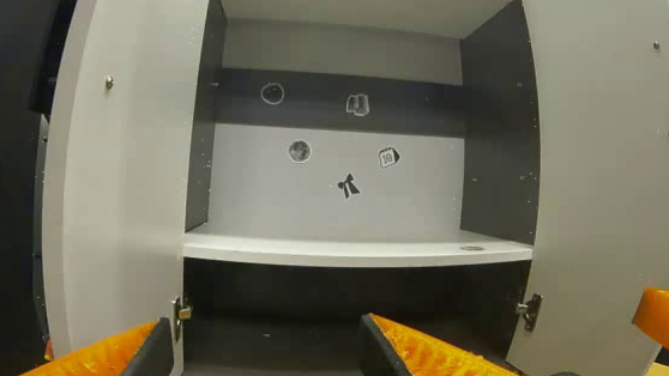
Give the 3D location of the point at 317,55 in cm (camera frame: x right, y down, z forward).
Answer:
(-2.7, -27.9, 67.4)

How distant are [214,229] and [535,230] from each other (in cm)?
53.6

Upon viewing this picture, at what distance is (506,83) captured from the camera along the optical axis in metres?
0.56

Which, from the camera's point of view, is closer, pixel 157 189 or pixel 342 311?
pixel 157 189

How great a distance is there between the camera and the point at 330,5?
604 millimetres

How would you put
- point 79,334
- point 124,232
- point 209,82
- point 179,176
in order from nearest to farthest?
point 79,334, point 124,232, point 179,176, point 209,82

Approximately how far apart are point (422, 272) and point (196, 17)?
594mm

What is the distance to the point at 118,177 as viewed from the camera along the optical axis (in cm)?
22.4

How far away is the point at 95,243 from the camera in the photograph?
19.4 cm

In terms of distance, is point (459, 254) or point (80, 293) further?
point (459, 254)

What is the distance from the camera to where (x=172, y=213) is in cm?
35.6

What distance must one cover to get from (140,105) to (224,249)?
0.676 feet

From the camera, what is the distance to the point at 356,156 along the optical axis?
0.70 metres

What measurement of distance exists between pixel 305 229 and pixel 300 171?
0.396 ft

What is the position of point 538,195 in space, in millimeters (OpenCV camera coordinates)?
(281, 18, 471)

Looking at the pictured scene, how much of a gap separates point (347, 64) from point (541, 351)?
626 millimetres

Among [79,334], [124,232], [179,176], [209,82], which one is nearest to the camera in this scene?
[79,334]

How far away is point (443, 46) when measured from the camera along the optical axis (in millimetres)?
707

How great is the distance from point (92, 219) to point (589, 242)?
1.511 feet

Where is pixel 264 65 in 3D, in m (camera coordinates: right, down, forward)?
(-0.125, -0.256, 0.661)

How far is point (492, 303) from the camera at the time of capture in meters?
0.54

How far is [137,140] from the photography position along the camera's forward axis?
0.836 ft

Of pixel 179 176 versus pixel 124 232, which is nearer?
pixel 124 232
